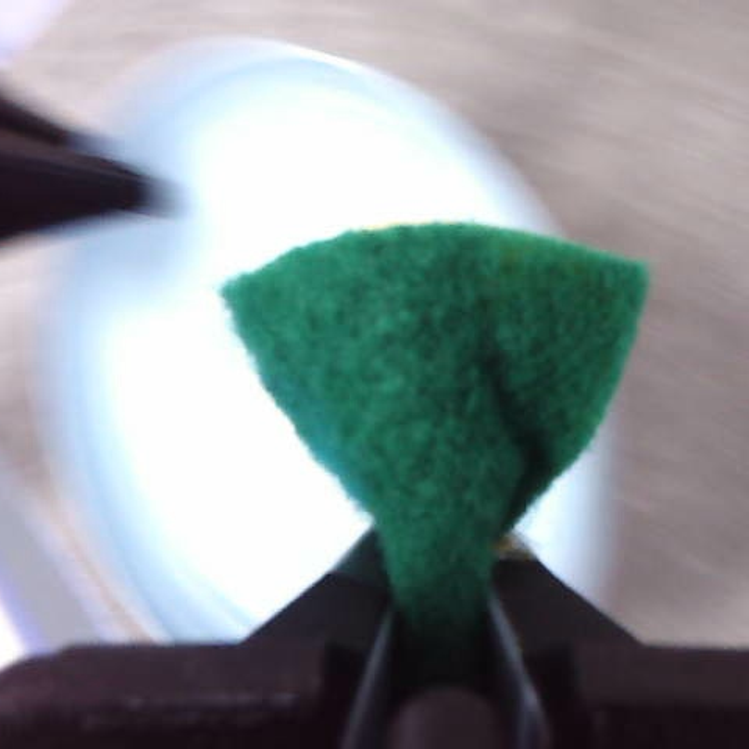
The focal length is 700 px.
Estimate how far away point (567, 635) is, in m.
0.081
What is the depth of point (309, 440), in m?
0.101
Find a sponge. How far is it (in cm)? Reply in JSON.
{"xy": [443, 359], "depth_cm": 9.4}
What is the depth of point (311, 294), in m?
0.099
